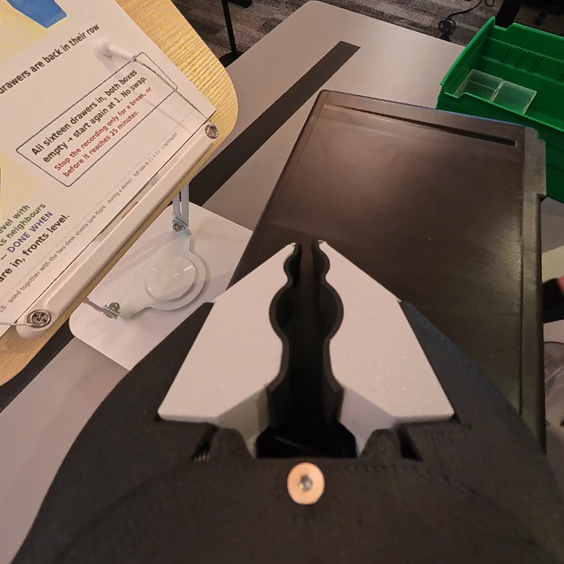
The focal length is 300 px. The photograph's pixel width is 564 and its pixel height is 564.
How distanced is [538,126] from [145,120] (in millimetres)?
452

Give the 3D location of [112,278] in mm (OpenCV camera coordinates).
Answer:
(-216, -6, 408)

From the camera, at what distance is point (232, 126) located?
298 mm

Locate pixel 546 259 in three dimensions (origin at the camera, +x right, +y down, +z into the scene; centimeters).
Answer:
(36.5, -3.1, 37.4)

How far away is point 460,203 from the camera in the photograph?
0.551 ft

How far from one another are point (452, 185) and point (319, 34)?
66.0cm

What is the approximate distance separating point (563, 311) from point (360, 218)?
0.746ft

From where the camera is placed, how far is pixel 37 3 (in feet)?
0.70

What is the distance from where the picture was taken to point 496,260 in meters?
0.15

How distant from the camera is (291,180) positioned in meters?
0.19

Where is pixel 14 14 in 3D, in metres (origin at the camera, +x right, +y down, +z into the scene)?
(-0.172, -0.175, 0.207)

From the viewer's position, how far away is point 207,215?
1.451ft

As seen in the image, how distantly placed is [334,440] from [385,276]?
8.2cm

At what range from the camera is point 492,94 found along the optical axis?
1.585ft

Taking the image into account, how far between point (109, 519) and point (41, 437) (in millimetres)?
391

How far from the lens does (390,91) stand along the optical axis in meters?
0.54

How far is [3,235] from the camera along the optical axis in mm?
205
